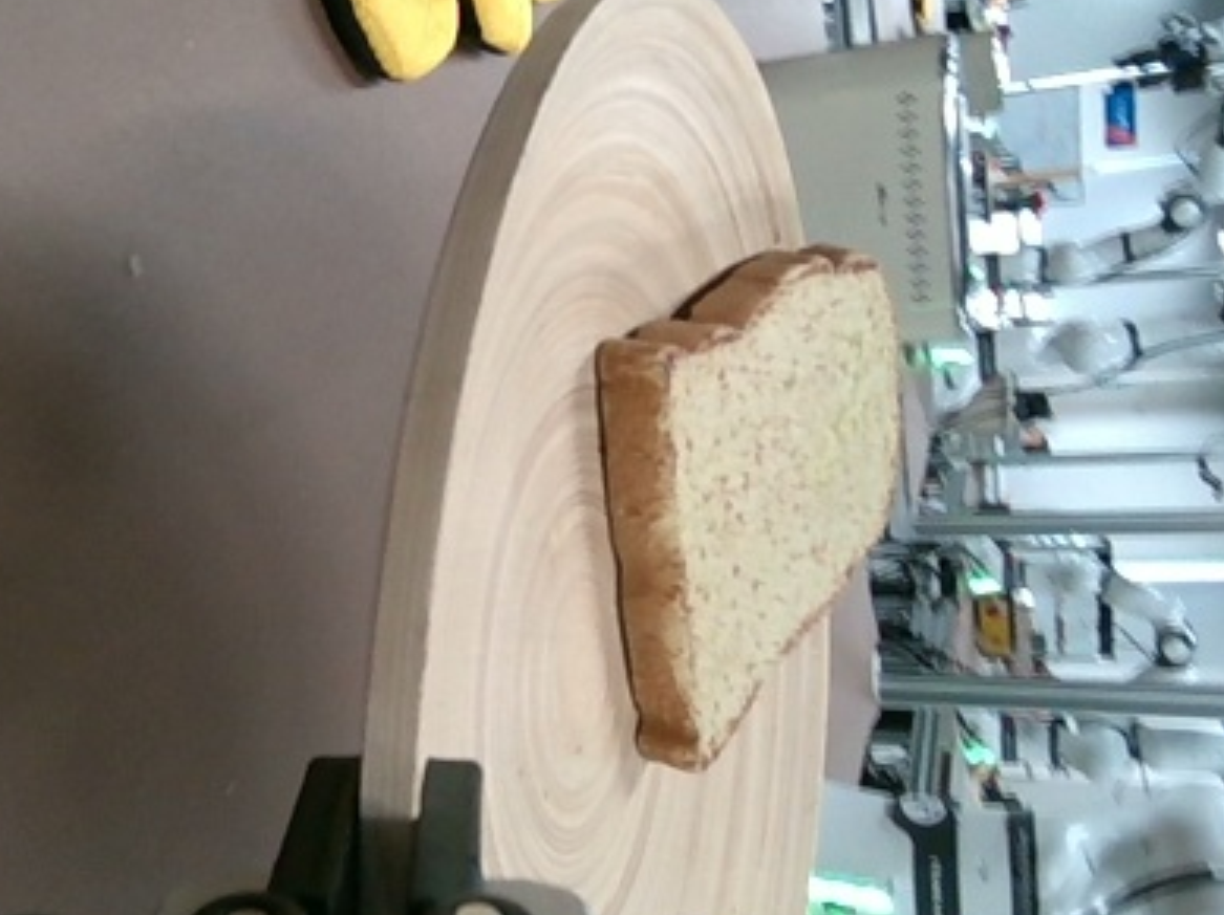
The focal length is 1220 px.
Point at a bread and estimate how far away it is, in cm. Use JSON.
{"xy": [756, 479], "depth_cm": 26.3}
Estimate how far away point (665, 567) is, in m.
0.23
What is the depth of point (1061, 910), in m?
1.02
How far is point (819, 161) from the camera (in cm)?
98.9
